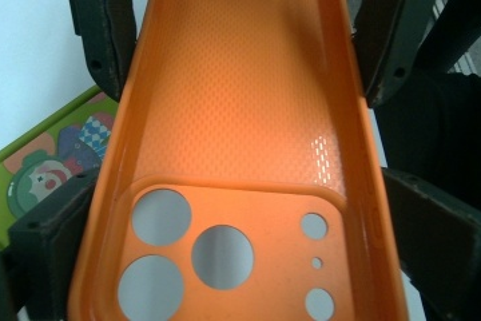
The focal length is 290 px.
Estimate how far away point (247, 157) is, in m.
0.088
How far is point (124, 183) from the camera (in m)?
0.082
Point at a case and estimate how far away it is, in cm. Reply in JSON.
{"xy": [233, 134], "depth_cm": 9.1}
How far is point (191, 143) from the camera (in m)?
0.090
